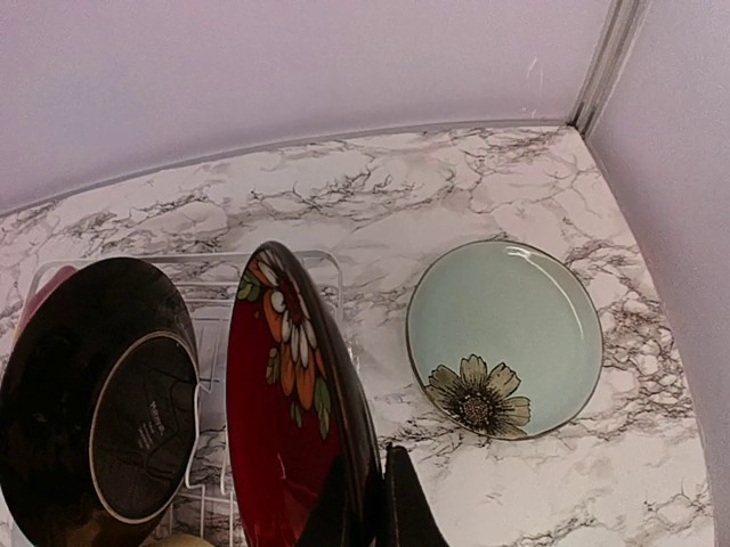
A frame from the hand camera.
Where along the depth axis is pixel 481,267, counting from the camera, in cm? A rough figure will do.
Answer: 38 cm, roughly.
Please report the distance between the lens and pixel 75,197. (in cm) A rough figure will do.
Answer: It's 50 cm away.
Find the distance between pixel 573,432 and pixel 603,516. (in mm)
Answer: That's roughly 93 mm.
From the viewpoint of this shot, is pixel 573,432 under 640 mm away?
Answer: yes
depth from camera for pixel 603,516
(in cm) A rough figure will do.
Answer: I'd say 27 cm.
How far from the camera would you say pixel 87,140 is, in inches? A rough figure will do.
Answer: I'd estimate 18 in.
